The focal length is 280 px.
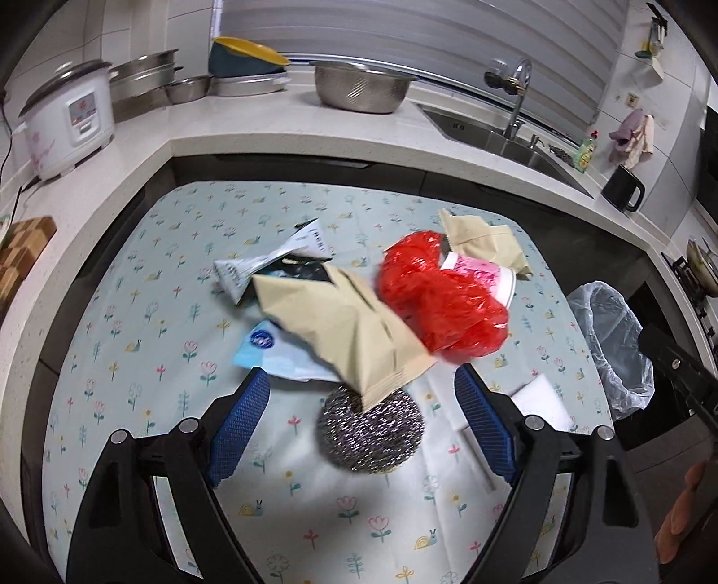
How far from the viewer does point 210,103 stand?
545mm

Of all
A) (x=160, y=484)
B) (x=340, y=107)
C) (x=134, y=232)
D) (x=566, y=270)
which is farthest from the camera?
(x=566, y=270)

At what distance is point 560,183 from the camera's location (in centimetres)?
55.8

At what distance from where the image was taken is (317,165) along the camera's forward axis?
451 mm

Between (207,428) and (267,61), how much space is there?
828 mm

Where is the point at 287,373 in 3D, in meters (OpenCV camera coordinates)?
(-0.051, 0.058, 0.186)

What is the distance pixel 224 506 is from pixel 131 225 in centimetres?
39.9

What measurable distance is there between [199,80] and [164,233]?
25.10 inches

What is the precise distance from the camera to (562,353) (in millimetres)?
279

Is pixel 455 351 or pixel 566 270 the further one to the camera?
pixel 566 270

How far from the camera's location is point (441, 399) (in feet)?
0.747

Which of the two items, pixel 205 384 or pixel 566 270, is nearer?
pixel 205 384

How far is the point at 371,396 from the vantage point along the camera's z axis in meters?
0.167

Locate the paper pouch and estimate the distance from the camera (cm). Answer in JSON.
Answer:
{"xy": [345, 324], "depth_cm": 18.8}

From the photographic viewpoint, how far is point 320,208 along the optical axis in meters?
0.386

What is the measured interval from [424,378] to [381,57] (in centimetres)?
102.9

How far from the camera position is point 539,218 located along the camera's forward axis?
56.4 cm

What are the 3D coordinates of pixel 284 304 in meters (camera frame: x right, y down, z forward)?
(-0.053, 0.009, 0.189)
